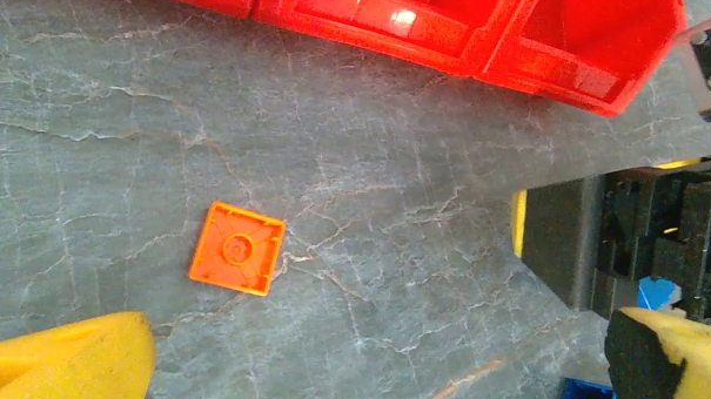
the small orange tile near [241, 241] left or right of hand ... left
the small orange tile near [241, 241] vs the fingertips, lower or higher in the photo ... higher
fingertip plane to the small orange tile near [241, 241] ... 3.6 inches
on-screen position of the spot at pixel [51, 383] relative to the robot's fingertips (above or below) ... below
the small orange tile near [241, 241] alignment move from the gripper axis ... 2.2 inches to the left and 1.7 inches down
